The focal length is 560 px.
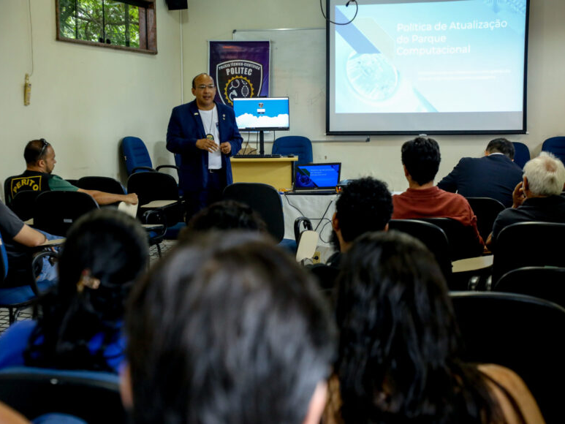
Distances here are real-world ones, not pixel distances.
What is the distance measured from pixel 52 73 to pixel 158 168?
148 centimetres

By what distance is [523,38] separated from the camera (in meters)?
6.61

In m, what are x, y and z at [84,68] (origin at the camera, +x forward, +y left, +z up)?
(5.73, 2.00, 1.45)

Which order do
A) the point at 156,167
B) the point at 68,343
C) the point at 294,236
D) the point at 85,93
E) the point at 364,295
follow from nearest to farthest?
the point at 364,295 → the point at 68,343 → the point at 294,236 → the point at 85,93 → the point at 156,167

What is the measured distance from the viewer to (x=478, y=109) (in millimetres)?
6794

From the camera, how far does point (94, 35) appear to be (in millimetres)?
5931

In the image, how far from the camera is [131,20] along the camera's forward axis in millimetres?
6517

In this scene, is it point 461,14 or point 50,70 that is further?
point 461,14

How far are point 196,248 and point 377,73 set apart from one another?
6801 millimetres

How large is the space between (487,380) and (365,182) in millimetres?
1166

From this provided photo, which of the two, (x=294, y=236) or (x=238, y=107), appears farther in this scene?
(x=238, y=107)

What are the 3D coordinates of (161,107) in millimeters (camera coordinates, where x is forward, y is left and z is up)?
(7124, 1530, 1314)

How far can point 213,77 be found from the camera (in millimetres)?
7309

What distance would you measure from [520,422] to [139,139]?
19.6 ft

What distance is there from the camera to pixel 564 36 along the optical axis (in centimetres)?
668

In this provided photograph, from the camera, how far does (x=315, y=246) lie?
8.26 feet

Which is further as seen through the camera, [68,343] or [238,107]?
[238,107]

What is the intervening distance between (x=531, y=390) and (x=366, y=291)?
735 mm

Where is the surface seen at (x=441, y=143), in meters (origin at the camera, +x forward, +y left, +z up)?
(6.98, -1.98, 0.85)

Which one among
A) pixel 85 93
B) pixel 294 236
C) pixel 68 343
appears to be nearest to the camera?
pixel 68 343

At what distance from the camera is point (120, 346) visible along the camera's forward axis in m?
1.16

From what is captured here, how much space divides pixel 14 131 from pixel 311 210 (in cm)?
265

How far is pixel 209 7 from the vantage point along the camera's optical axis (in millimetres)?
7427
